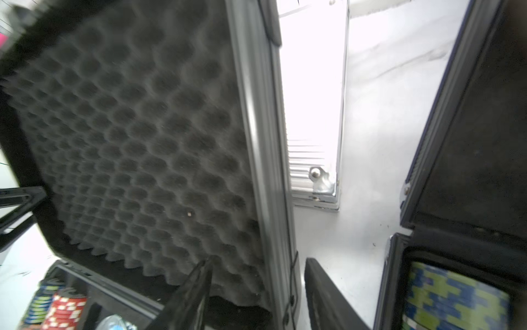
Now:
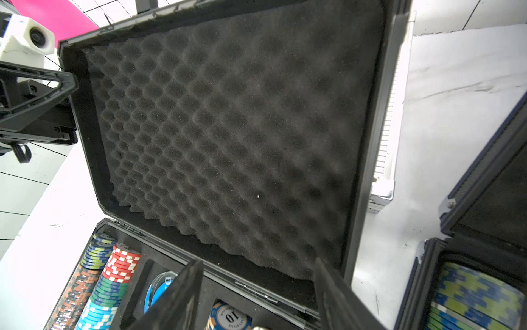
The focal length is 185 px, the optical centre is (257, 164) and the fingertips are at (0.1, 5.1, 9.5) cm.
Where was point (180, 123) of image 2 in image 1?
[98, 144]
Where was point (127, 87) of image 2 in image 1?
[46, 114]
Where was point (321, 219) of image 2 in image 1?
[250, 231]
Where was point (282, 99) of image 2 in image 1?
[175, 97]
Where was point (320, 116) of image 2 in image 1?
[219, 109]
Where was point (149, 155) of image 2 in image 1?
[84, 184]
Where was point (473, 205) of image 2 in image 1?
[426, 186]
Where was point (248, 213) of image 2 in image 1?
[183, 235]
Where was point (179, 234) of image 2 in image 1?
[123, 269]
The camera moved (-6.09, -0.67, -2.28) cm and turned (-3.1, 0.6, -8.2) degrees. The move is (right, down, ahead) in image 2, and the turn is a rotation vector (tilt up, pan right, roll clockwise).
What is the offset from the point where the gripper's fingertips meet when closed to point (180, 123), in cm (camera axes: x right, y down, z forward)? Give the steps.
In image 1: (98, 144)
Lens distortion: small
Corrected for the turn = (98, 144) rotated by (3.1, -0.6, 8.2) degrees = (98, 110)
Disparity in x = 98 - 180 = -82 px
Pixels from centre = 98 - 257 = -159 px
Depth = (focal length * move right - pixels from centre * move ahead) / disparity = (185 * (-6.09) - (-159) * (-2.28)) / (-82) = (-1126.65 - 362.52) / (-82) = -1489.17 / (-82) = 18.2 cm
Right of the camera: about -7.6 cm
Down from the camera: about -3.8 cm
From the fingertips = (right, down, depth) - fingertips = (-7.6, -3.8, 18.2) - (0.1, 5.1, 9.5) = (-7.7, -8.9, 8.7) cm
Would the fingertips close on that exact spot? no
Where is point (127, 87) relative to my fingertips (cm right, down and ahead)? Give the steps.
In image 1: (46, 114)
Lens distortion: small
Corrected for the turn = (46, 114) rotated by (3.1, -0.6, 8.2) degrees = (47, 71)
Disparity in x = 47 - 127 = -80 px
Pixels from centre = 47 - 257 = -210 px
Depth = (focal length * move right - pixels from centre * move ahead) / disparity = (185 * (-6.09) - (-210) * (-2.28)) / (-80) = (-1126.65 - 478.8) / (-80) = -1605.45 / (-80) = 20.1 cm
Right of the camera: about -14.2 cm
Down from the camera: about -7.9 cm
From the fingertips = (right, down, depth) - fingertips = (-14.2, -7.9, 20.1) - (0.1, 5.1, 9.5) = (-14.3, -13.0, 10.6) cm
Would the fingertips close on that exact spot? no
